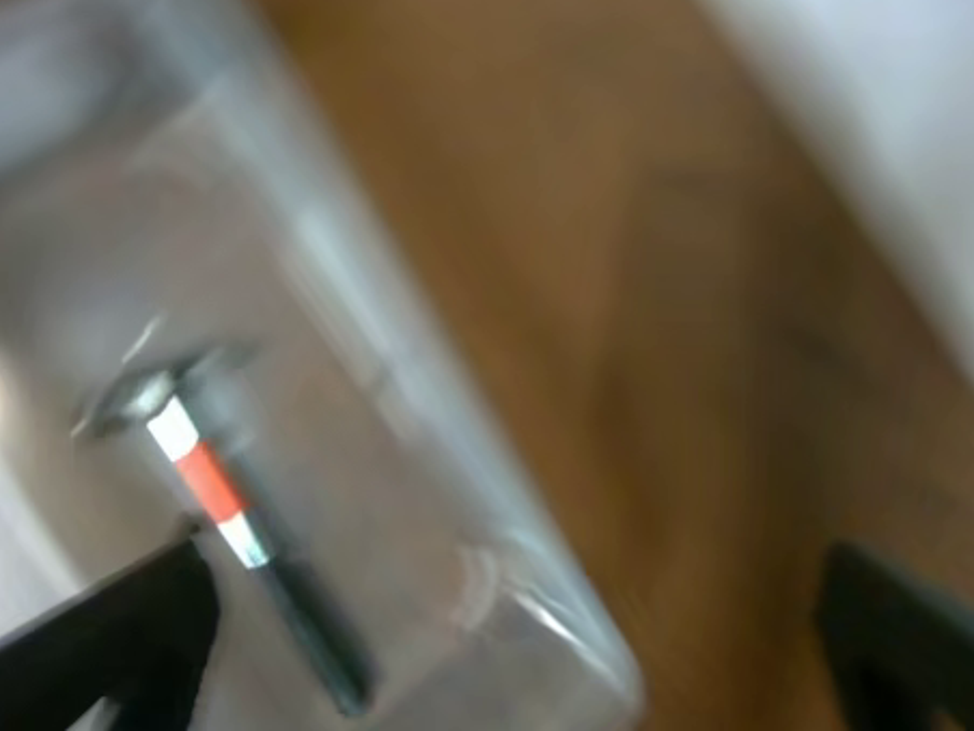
1. Looking down the gripper's axis, how far ahead of the tips is the hammer near (141, 400) in centimetres?
Approx. 20.4cm
2. Please say if the hammer near (141, 400) is on the left or right of the tool.
Left
